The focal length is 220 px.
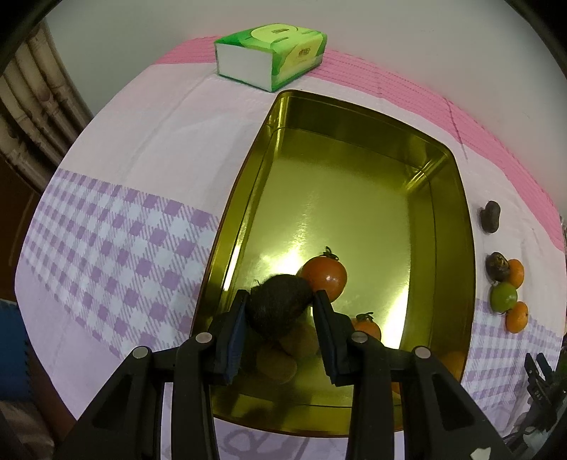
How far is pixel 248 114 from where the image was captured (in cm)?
20.2

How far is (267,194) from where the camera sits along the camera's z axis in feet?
0.55

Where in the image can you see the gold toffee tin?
[443,226]

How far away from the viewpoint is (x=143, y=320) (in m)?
0.13

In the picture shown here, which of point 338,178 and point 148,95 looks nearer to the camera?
point 338,178

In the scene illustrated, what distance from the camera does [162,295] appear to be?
0.456 feet

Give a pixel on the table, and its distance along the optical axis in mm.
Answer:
[117,197], 160 mm

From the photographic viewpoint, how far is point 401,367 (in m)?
0.06

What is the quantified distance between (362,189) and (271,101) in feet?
0.47

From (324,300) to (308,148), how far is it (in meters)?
0.14

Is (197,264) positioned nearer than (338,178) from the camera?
Yes

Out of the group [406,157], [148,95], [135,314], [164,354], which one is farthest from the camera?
[148,95]

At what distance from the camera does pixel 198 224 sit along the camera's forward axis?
0.520 ft

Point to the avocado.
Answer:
[278, 306]

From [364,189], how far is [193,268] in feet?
0.50

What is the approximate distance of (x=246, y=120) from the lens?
0.650ft

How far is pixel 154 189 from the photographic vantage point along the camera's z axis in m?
0.17

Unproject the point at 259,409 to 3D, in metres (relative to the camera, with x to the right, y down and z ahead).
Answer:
(-0.016, 0.117, 0.117)

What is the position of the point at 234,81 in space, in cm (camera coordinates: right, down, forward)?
(-6.1, -20.5, 22.4)

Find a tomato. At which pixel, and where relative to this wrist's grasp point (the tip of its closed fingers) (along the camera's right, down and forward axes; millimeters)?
[325,278], offset (27, -11, 1)

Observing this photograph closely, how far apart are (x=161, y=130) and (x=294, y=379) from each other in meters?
0.26
